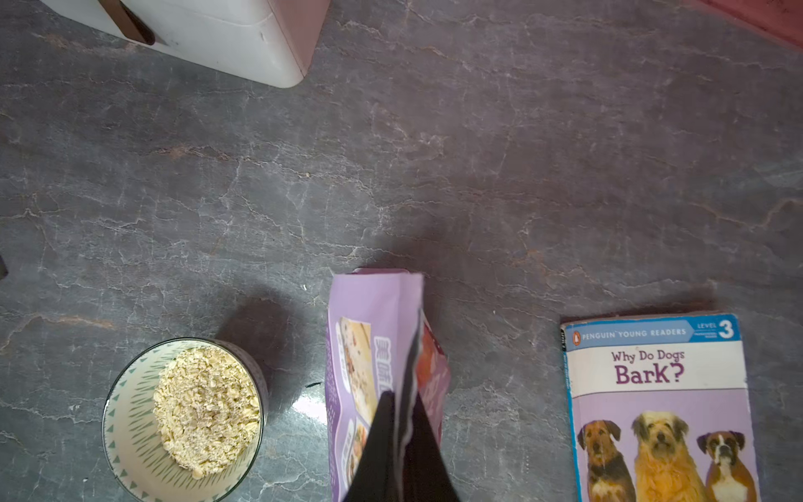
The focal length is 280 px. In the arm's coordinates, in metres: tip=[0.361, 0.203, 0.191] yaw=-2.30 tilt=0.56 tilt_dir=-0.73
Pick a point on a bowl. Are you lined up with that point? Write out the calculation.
Bowl: pixel (126, 417)
Spot straight below the gripper: (397, 321)
Gap right in the image ~ -0.207 m
Gap up in the image ~ -0.063 m
Image right, in the arm's axes = (cos(yaw), sin(yaw)) = (cos(-2.30), sin(-2.30)) = (-0.666, -0.746)
Image up, in the arm's axes = (-sin(yaw), cos(yaw)) = (0.746, -0.666)
Move = gap right * image right + gap up * image up = -0.207 * (-0.666, -0.746) + (-0.063) * (0.746, -0.666) = (0.091, 0.196) m
New position = tip + move = (0.361, 0.203) + (0.091, 0.196) = (0.452, 0.399) m
Length of the move = sqrt(0.091**2 + 0.196**2) = 0.216 m
Lined up (within 0.02 m)? 0.216 >= 0.02, so no
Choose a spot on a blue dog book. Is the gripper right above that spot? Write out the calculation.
Blue dog book: pixel (656, 391)
Spot straight below the gripper: (397, 321)
Gap right in the image ~ 0.243 m
Gap up in the image ~ -0.057 m
Image right, in the arm's axes = (cos(yaw), sin(yaw)) = (cos(-2.30), sin(-2.30)) = (-0.666, -0.746)
Image up, in the arm's axes = (-sin(yaw), cos(yaw)) = (0.746, -0.666)
Move = gap right * image right + gap up * image up = 0.243 * (-0.666, -0.746) + (-0.057) * (0.746, -0.666) = (-0.204, -0.143) m
New position = tip + move = (0.361, 0.203) + (-0.204, -0.143) = (0.157, 0.060) m
Length of the move = sqrt((-0.204)**2 + (-0.143)**2) = 0.249 m
Lined up (within 0.02 m)? 0.249 >= 0.02, so no
